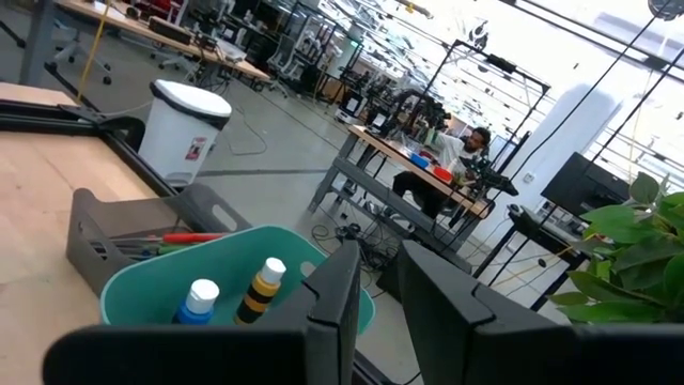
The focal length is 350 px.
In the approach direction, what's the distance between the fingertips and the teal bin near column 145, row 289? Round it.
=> 17 centimeters along the approach axis.
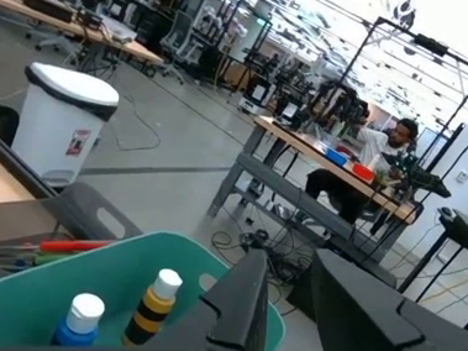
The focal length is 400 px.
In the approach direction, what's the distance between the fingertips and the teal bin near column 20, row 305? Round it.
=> 17 centimeters along the approach axis.
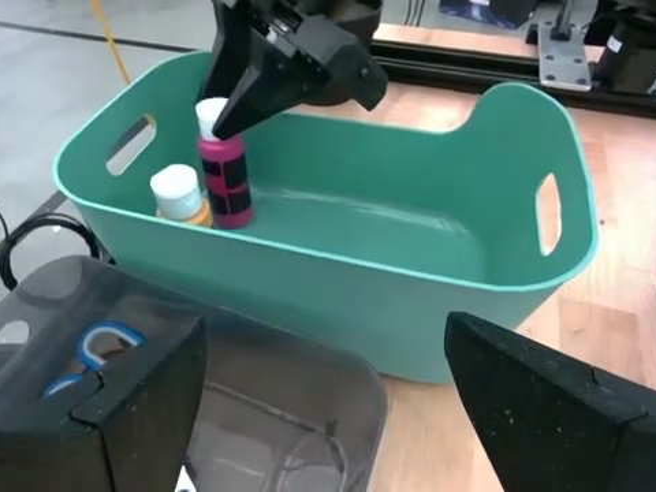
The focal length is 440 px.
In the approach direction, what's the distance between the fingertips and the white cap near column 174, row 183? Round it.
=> 16 centimeters along the approach axis.
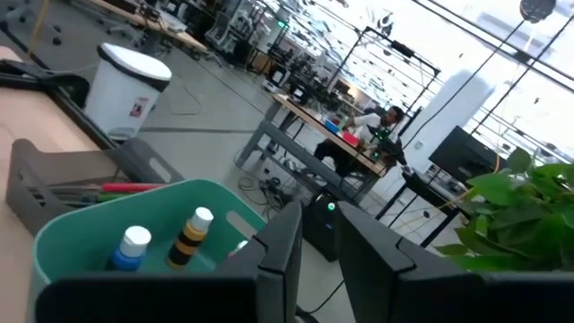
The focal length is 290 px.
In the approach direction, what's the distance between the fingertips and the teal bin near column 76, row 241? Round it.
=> 14 centimeters along the approach axis.
